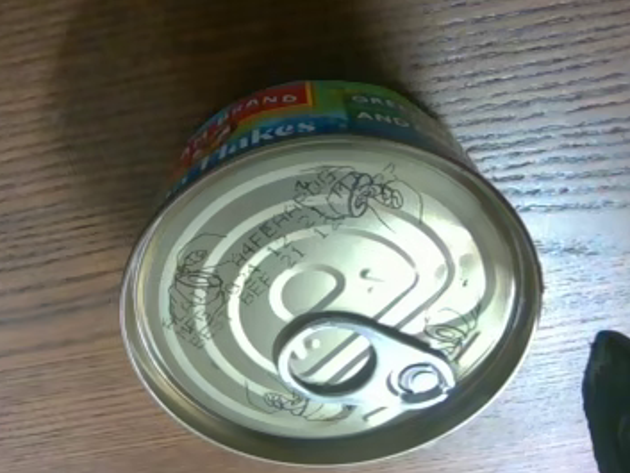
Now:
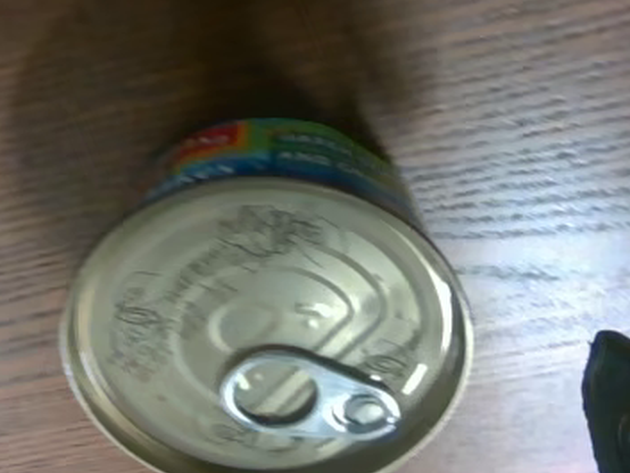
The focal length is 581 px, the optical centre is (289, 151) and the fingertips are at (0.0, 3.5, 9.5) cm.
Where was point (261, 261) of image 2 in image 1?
[334, 225]
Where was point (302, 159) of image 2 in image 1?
[381, 120]
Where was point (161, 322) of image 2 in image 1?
[223, 286]
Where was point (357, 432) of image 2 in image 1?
[410, 402]
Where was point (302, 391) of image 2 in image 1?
[359, 359]
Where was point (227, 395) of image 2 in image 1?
[282, 363]
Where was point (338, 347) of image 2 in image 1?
[399, 315]
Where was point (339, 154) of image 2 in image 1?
[412, 117]
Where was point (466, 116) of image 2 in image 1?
[526, 87]
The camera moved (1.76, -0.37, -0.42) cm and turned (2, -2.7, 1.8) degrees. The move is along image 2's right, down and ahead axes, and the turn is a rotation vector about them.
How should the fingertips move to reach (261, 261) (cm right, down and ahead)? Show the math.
Match in image 1: (334, 225)
Lens distortion: small
Without the rotation = (334, 225) rotated by (-2, 2.7, -1.8) degrees = (365, 244)
Parallax in x = 365 - 261 = 104 px
Pixels from centre = 365 - 289 = 76 px
Depth = (focal length * move right - pixels from centre * move ahead) / parallax = (581 * 1.76 - 76 * (-0.42)) / 104 = (1022.56 - (-31.92)) / 104 = 1054.48 / 104 = 10.1 cm
Right of the camera = (x - centre x) * depth / focal length = (261 - 289) * 10.1 / 581 = -0.5 cm
Down from the camera = (y - centre y) * depth / focal length = (261 - 151) * 10.1 / 581 = 1.9 cm
From the fingertips = (right, down, depth) - fingertips = (-0.5, 1.9, 10.1) - (0.0, 3.5, 9.5) = (-0.5, -1.6, 0.6) cm
Between the fingers? maybe
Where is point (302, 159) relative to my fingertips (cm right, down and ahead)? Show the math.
Match in image 1: (381, 120)
Lens distortion: small
Without the rotation = (381, 120) rotated by (-2, 2.7, -1.8) degrees = (408, 137)
Parallax in x = 408 - 302 = 106 px
Pixels from centre = 408 - 289 = 119 px
Depth = (focal length * move right - pixels from centre * move ahead) / parallax = (581 * 1.76 - 119 * (-0.42)) / 106 = (1022.56 - (-49.98)) / 106 = 1072.54 / 106 = 10.1 cm
Right of the camera = (x - centre x) * depth / focal length = (302 - 289) * 10.1 / 581 = 0.2 cm
Down from the camera = (y - centre y) * depth / focal length = (159 - 151) * 10.1 / 581 = 0.1 cm
From the fingertips = (right, down, depth) - fingertips = (0.2, 0.1, 10.1) - (0.0, 3.5, 9.5) = (0.2, -3.4, 0.6) cm
Between the fingers? no
